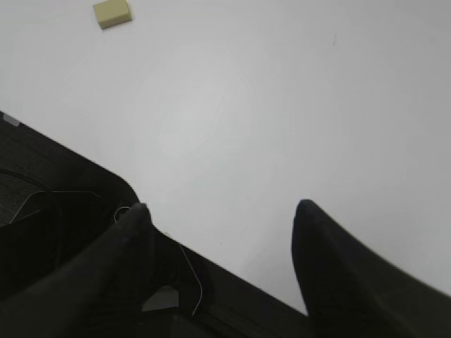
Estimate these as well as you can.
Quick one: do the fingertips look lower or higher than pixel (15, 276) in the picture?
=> Higher.
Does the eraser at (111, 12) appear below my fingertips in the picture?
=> No.
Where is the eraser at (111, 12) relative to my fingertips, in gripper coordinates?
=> 101 millimeters to the left, 61 millimeters up, 260 millimeters forward.
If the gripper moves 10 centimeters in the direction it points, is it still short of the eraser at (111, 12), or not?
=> yes
